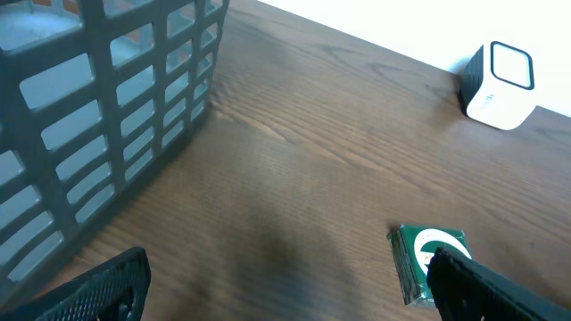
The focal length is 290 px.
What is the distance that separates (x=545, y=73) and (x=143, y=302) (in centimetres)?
71.0

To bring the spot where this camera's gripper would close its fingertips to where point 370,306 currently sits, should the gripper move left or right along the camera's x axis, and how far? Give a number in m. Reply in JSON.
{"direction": "right", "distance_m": 0.066}

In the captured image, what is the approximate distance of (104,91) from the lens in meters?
0.126

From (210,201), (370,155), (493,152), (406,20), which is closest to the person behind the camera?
(210,201)

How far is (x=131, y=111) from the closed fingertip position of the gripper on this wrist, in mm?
116

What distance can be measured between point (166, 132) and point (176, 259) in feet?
0.308

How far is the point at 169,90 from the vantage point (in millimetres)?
201

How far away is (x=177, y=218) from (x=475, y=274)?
0.212 m

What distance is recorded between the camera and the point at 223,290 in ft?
0.679

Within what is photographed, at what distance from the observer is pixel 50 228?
0.475ft

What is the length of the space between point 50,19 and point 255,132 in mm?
255

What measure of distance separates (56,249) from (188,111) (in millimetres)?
123

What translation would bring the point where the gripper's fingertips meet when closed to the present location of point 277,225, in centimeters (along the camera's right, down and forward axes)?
(-0.9, 2.2, 15.7)

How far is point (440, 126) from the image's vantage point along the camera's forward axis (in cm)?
42.5

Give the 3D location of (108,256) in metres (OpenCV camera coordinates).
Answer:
(-0.127, 0.067, 0.202)

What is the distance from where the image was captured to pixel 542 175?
0.409 meters

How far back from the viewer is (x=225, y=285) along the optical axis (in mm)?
209

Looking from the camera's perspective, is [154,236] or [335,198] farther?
[335,198]

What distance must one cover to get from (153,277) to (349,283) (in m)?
0.148

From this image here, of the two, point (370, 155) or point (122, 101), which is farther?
point (370, 155)

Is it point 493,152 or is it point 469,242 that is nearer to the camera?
point 469,242

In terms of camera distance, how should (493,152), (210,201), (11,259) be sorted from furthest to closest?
(493,152)
(210,201)
(11,259)

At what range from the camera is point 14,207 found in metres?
0.140

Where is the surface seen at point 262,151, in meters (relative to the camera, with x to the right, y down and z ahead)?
(-0.027, -0.010, 0.304)

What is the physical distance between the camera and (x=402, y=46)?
1.826ft

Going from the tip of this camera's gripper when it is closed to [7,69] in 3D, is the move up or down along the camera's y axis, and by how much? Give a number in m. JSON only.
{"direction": "up", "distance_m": 0.061}

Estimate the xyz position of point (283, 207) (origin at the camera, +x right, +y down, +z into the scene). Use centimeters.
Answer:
(-0.4, 4.2, 26.5)
